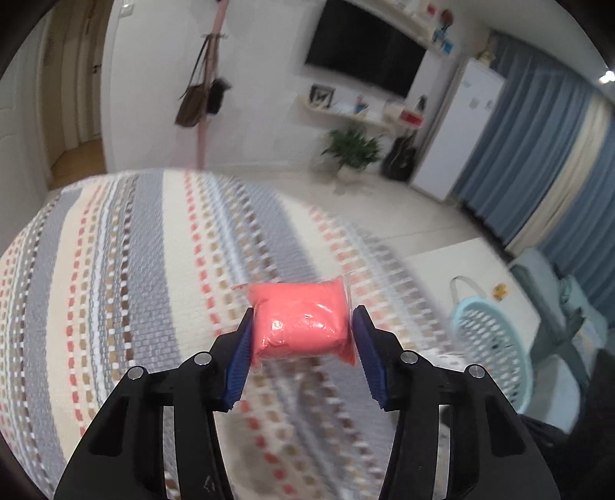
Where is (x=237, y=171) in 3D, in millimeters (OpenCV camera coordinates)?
(-538, -633, 1676)

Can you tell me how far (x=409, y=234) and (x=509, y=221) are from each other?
1437mm

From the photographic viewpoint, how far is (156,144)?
3.994 ft

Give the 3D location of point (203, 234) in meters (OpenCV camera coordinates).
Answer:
(-0.093, -0.018, 0.196)

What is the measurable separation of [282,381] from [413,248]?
5.540 ft

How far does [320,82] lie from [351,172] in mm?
789

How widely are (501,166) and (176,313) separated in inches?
116.65

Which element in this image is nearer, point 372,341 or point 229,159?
point 372,341

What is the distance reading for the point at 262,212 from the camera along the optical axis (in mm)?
232

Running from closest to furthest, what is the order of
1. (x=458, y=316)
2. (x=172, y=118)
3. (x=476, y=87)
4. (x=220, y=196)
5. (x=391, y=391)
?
(x=391, y=391)
(x=220, y=196)
(x=458, y=316)
(x=172, y=118)
(x=476, y=87)

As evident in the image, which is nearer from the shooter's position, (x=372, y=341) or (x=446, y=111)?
(x=372, y=341)

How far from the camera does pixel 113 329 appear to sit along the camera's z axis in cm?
11.9

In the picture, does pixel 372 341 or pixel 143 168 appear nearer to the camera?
pixel 372 341

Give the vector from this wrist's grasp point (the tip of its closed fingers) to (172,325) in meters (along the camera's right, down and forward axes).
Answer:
(-0.093, 0.014, 0.009)

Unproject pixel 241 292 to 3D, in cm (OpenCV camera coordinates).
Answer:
(-5.1, 2.9, 17.3)

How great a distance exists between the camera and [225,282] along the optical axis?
17.5cm

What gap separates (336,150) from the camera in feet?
5.832

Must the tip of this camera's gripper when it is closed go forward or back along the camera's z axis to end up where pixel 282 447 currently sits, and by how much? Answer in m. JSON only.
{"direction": "back", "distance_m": 0.022}

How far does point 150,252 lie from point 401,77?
7.413ft

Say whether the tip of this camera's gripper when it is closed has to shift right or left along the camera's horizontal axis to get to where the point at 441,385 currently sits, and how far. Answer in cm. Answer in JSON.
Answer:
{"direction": "right", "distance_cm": 4.8}

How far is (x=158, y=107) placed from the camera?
104.2cm

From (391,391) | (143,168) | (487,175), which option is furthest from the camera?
(487,175)

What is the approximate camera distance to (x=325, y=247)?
0.743ft

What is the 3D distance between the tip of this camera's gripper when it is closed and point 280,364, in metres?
0.046

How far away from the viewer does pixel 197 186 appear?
0.758 feet

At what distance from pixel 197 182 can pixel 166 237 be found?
0.273 feet

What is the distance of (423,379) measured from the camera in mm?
65
